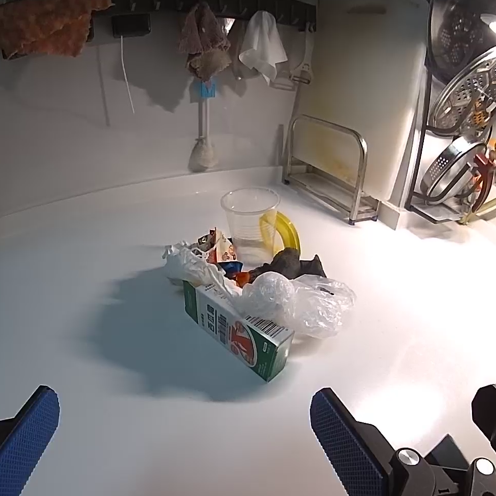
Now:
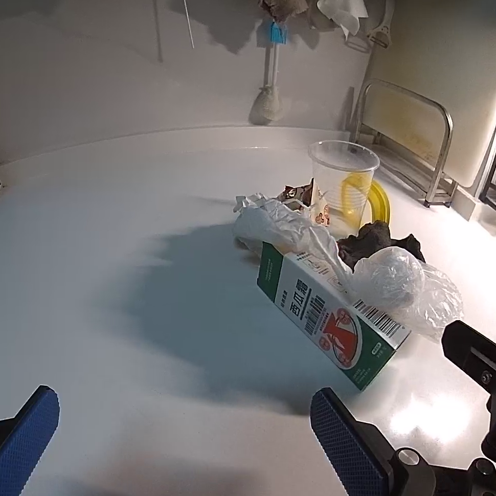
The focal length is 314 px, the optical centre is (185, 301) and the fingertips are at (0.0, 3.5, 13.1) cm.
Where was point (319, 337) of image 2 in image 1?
[229, 345]
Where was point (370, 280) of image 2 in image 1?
[248, 298]
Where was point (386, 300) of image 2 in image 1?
[260, 311]
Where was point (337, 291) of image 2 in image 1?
[233, 309]
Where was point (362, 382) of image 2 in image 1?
[265, 375]
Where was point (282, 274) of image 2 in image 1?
[197, 301]
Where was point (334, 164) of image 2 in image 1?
[239, 210]
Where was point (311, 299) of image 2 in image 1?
[218, 317]
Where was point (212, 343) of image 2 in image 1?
[151, 358]
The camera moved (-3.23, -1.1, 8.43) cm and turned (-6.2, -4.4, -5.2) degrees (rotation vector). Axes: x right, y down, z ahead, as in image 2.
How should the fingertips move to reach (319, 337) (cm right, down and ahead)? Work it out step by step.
Same point in image 1: (229, 345)
Lens distortion: too large to triangulate
Depth ~ 20.6 cm
Right of the camera ~ 9.4 cm
Down from the camera ~ 2.5 cm
From the fingertips = (right, down, depth) - fingertips = (9.4, 2.5, 20.6) - (0.0, 3.5, 13.1) = (9.4, -1.0, 7.5) cm
Would closing now pinch that exact spot? no
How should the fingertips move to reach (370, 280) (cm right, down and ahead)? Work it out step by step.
Same point in image 1: (248, 298)
Lens distortion: too large to triangulate
Depth ~ 15.1 cm
Right of the camera ~ 10.2 cm
Down from the camera ~ -1.2 cm
From the fingertips = (right, down, depth) - fingertips = (10.2, -1.2, 15.1) - (0.0, 3.5, 13.1) = (10.2, -4.7, 2.0) cm
Would closing now pinch that exact spot? no
